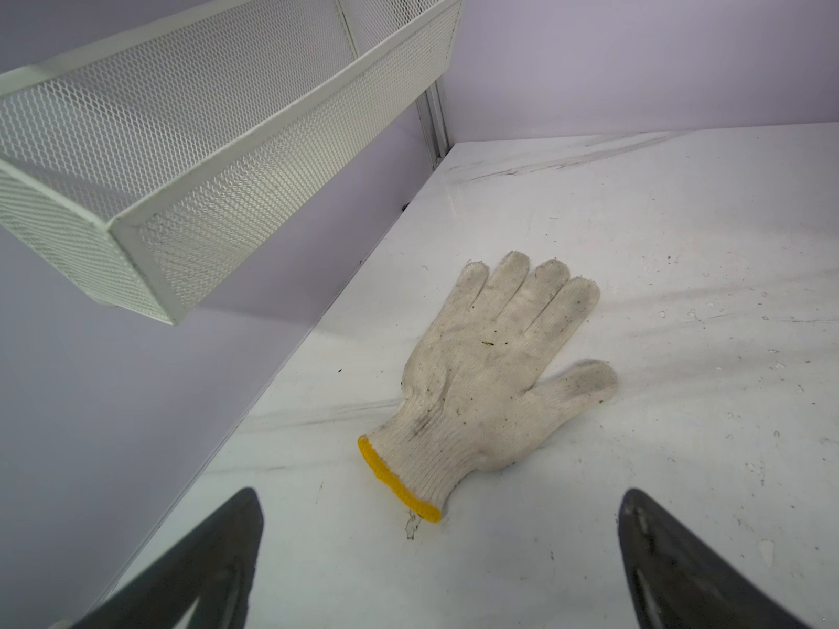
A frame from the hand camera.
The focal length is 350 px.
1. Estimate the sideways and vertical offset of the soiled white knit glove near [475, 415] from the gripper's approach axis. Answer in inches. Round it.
right by 1; down by 3
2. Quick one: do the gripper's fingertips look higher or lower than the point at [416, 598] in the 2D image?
higher
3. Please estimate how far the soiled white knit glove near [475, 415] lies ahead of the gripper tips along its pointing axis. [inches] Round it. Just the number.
5
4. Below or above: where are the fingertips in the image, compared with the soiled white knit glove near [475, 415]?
below
